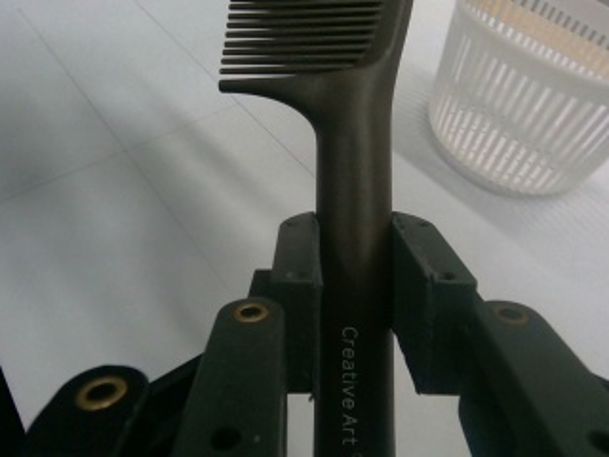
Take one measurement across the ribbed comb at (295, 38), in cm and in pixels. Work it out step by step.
Actual size ≈ 3.2 cm
Edges: (227, 38), (372, 38)
Size in the image = 372 − 227 = 145 px
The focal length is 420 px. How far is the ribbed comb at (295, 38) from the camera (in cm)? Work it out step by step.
Distance from the camera = focal length × actual size ÷ size in the image = 420 × 3.2 ÷ 145 = 9.3 cm
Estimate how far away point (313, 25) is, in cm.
9.0
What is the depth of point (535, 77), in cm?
22.0
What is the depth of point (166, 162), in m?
0.281
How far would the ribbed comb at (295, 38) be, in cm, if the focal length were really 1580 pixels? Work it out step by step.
Distance from the camera = focal length × actual size ÷ size in the image = 1580 × 3.2 ÷ 145 = 34.9 cm
